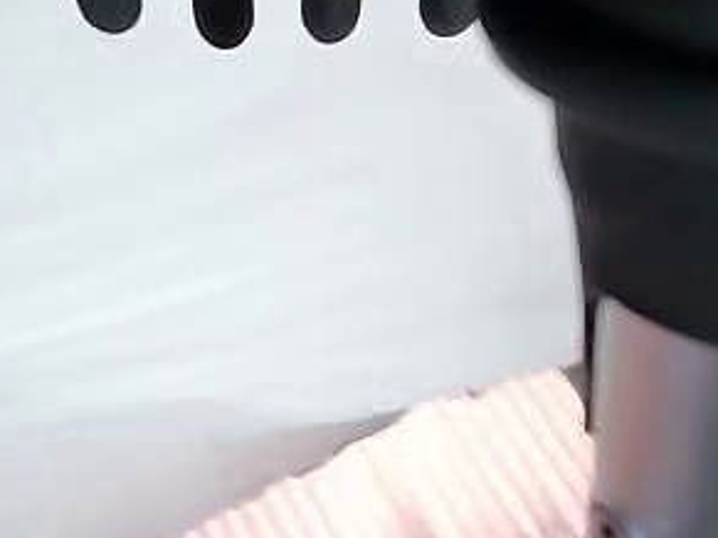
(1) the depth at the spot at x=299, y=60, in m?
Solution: 0.359
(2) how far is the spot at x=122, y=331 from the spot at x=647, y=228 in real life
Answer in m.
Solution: 0.448
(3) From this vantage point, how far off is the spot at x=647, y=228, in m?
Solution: 0.073
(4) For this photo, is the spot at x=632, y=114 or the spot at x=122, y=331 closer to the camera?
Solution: spot at x=632, y=114
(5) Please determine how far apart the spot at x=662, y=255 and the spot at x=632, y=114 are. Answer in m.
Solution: 0.014
